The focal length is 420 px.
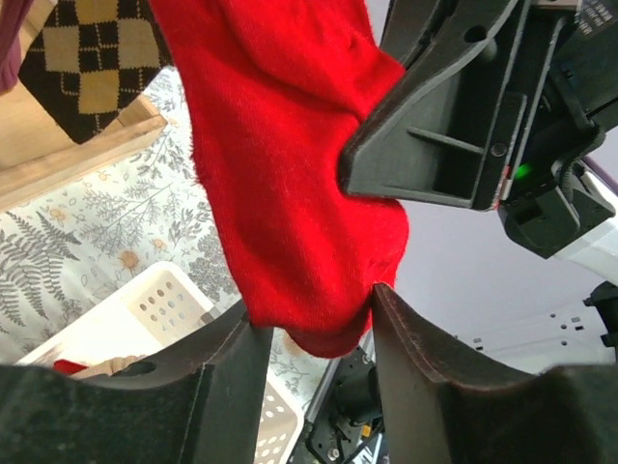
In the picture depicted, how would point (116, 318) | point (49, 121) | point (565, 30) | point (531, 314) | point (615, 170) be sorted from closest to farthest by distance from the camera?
point (565, 30) < point (116, 318) < point (49, 121) < point (615, 170) < point (531, 314)

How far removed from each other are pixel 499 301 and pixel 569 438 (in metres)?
0.84

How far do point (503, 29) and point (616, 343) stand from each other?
374mm

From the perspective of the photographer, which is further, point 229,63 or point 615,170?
point 615,170

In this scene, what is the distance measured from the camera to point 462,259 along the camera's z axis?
2.549 ft

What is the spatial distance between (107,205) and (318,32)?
0.42 metres

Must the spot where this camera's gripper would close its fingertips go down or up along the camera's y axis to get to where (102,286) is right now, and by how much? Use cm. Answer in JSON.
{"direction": "down", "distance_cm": 3.4}

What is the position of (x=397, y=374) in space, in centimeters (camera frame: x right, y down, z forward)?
(1.9, 3.1, 8.8)

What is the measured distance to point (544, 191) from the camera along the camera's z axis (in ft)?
0.82

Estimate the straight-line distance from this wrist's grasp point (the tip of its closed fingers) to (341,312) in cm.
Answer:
3.4

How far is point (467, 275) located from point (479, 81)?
680 mm

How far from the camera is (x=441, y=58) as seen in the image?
0.471 ft

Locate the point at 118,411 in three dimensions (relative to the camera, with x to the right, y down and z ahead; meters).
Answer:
(-0.020, 0.019, 0.044)

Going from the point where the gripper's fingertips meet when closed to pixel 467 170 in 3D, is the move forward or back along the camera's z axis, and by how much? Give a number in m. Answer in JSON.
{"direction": "forward", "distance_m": 0.022}

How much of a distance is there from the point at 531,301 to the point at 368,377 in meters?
0.42

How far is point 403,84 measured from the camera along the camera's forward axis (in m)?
0.14

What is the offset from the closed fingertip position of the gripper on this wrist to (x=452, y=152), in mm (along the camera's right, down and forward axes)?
(54, -53, 20)

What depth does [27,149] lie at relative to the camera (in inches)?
17.16

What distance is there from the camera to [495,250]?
2.454 ft

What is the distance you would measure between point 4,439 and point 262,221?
0.258 feet

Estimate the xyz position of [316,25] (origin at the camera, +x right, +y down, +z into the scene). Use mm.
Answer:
(2, -60, 121)

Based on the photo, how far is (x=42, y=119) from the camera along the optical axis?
46.6 cm

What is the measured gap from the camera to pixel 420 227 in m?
0.78

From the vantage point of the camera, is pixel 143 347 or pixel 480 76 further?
pixel 143 347

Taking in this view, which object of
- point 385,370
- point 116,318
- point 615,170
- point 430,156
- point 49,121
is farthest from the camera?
point 615,170

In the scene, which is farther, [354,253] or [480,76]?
[480,76]

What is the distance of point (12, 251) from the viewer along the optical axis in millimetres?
380
